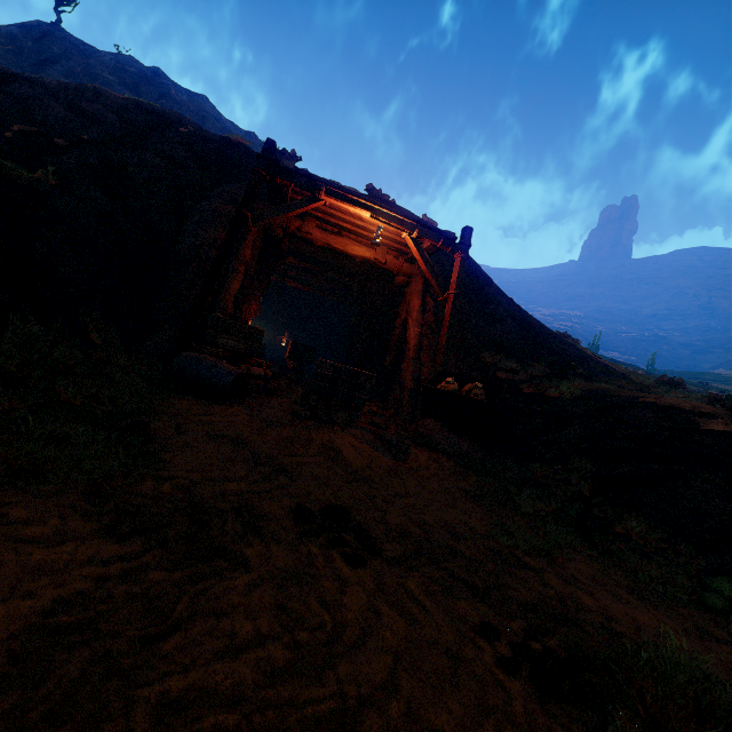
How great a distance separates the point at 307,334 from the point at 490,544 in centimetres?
2124

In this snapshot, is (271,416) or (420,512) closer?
(420,512)

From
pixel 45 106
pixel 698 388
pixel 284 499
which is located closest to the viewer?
pixel 284 499

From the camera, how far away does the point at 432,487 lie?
5.02 m

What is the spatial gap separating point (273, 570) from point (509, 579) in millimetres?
1880

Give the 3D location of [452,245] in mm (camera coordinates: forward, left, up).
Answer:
(8430, -1989, 2779)

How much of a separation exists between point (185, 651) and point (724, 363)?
101522 millimetres

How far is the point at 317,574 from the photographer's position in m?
2.21

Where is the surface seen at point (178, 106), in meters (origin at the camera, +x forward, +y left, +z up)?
(31.41, 16.05, 22.23)

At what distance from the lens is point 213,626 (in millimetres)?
1571

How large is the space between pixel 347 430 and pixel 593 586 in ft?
12.4

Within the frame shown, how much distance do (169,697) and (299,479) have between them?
2541 mm

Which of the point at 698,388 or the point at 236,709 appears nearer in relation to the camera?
the point at 236,709

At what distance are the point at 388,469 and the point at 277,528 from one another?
2715 millimetres

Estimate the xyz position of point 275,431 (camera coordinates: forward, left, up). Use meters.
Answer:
(5.26, 1.31, -0.95)

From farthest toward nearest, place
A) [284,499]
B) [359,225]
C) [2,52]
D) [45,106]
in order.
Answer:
1. [2,52]
2. [45,106]
3. [359,225]
4. [284,499]

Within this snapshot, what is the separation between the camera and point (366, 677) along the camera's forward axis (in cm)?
154

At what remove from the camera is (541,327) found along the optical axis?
12.9 meters

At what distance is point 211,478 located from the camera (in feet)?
10.4

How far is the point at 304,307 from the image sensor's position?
72.2 ft

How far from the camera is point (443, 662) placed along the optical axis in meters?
1.76

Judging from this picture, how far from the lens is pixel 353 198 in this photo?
7820 millimetres
